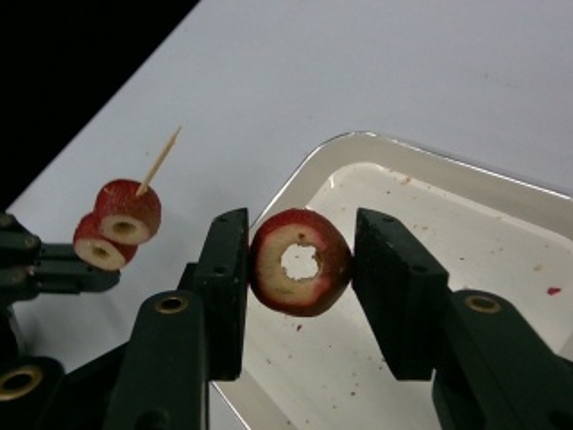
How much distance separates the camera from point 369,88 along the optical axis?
0.841ft

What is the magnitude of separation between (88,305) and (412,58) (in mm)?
285

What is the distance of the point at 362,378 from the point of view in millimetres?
167

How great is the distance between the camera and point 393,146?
0.203 meters

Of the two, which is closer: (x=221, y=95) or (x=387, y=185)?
(x=387, y=185)

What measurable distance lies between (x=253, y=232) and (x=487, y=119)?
0.465ft

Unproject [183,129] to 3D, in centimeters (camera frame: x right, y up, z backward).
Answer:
(-9.2, 7.6, -34.2)

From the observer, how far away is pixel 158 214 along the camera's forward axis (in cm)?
17.7

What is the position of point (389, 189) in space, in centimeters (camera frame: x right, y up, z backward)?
(5.4, 1.4, -20.8)

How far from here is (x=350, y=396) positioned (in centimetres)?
16.5

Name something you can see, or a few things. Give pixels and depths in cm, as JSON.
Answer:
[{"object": "tray", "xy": [536, 219], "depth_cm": 16.3}]

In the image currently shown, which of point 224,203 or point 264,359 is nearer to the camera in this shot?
point 264,359

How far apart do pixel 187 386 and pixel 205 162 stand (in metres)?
0.266

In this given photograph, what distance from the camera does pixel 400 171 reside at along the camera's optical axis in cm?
20.9

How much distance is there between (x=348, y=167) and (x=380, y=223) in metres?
0.139

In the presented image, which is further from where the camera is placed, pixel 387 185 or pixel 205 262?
pixel 387 185

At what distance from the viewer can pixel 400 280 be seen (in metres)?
0.076

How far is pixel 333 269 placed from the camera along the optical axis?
0.087 m
